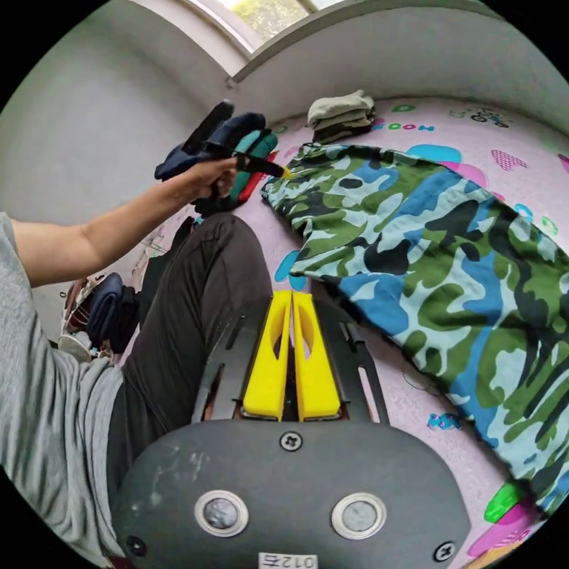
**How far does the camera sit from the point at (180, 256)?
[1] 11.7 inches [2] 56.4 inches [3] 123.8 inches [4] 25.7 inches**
[1] 11.7 inches

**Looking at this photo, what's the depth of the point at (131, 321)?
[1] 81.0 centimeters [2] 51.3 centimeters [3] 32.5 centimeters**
[1] 81.0 centimeters

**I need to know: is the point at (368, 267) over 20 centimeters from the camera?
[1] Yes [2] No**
[1] Yes

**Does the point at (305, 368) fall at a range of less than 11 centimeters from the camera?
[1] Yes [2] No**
[1] Yes

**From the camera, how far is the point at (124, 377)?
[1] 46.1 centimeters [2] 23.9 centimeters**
[2] 23.9 centimeters

